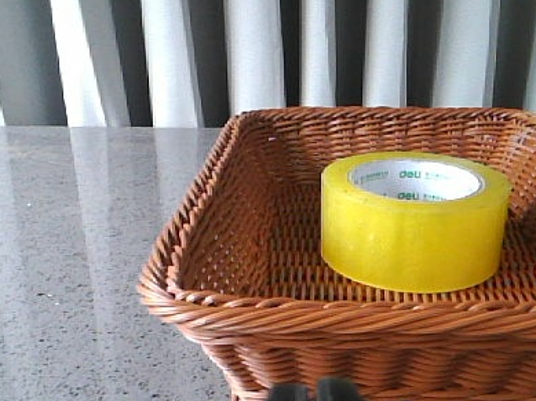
[INFO] estimated width of the tape: 10.7 cm.
